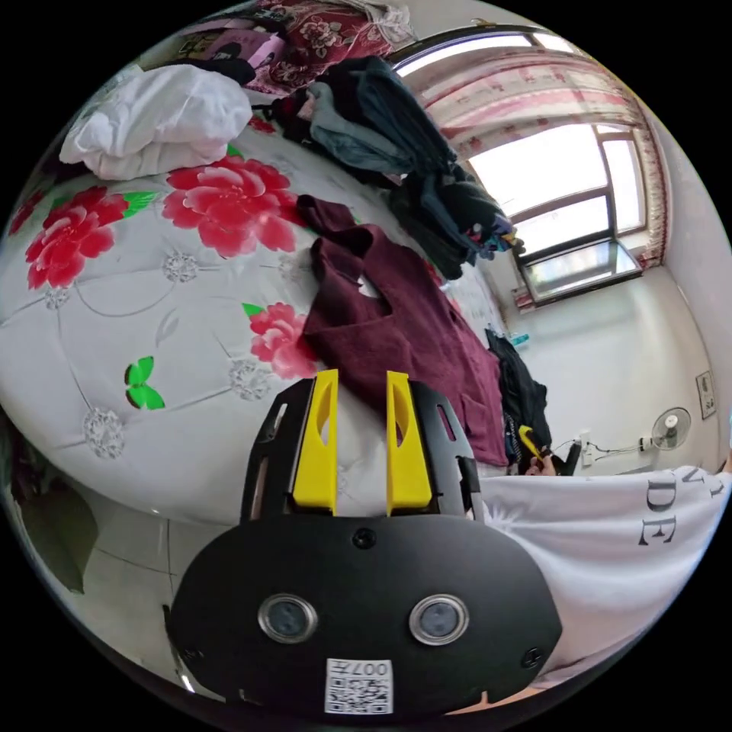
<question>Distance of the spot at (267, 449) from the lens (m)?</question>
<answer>I'd estimate 0.074 metres.</answer>
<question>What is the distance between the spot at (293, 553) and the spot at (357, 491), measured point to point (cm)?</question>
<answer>Around 21.7 centimetres, point to point.</answer>
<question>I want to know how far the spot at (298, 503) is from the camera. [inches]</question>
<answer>About 2.4 inches from the camera.</answer>
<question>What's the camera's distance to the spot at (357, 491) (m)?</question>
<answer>Maybe 0.236 metres.</answer>
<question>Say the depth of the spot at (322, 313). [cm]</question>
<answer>Roughly 26.5 centimetres.</answer>
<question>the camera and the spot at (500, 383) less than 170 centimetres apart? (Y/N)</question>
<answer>Y</answer>
